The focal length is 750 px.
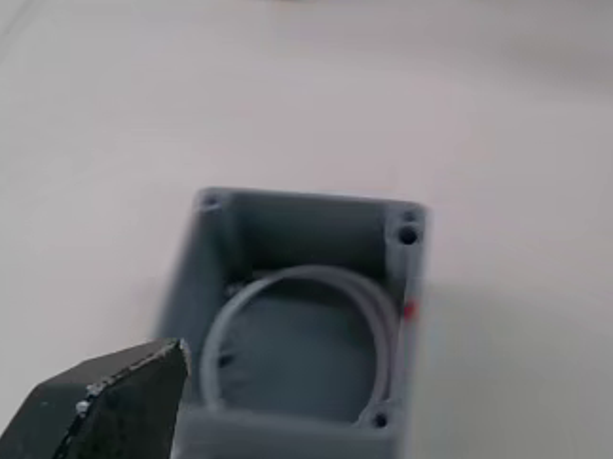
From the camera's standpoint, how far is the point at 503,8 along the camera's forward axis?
1.136ft

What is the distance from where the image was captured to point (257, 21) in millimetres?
365

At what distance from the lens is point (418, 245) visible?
0.220 m

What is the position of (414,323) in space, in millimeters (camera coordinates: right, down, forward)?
(29, 26, 202)

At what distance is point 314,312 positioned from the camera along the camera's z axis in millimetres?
251

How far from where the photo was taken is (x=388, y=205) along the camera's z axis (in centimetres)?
22.7

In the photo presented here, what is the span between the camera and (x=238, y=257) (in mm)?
255

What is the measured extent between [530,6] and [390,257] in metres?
0.174

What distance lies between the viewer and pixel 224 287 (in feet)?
0.846

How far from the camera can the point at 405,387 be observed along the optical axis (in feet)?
0.625

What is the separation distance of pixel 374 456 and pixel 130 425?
0.118 m

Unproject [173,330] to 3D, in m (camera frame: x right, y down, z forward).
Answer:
(-0.040, 0.031, 0.227)

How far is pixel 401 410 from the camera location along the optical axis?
0.185 metres

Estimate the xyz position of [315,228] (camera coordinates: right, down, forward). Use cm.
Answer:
(0.3, 0.0, 24.1)
